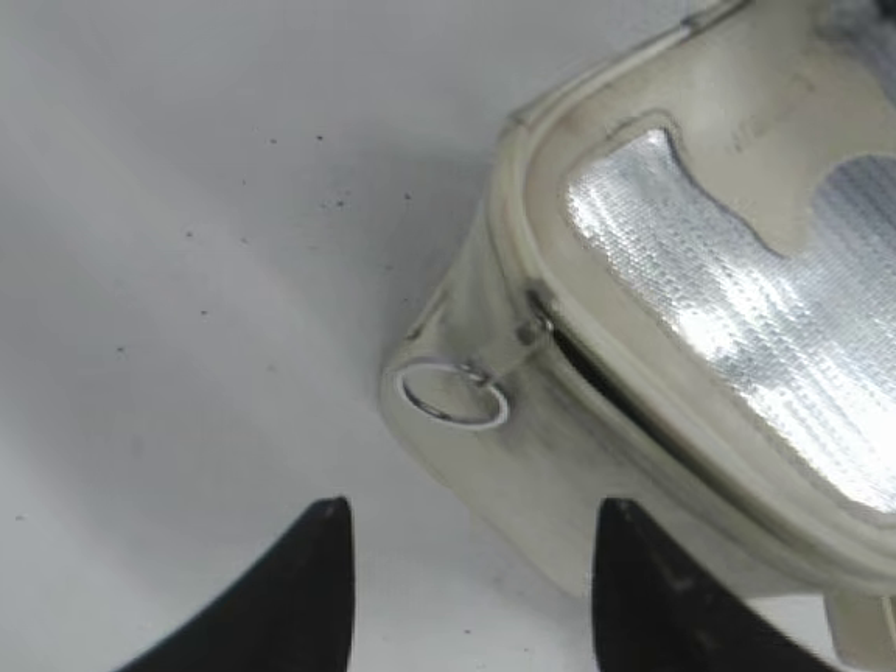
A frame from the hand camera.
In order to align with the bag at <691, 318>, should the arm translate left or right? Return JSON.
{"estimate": "right"}
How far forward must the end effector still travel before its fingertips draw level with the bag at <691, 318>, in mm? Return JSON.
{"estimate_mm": 81}
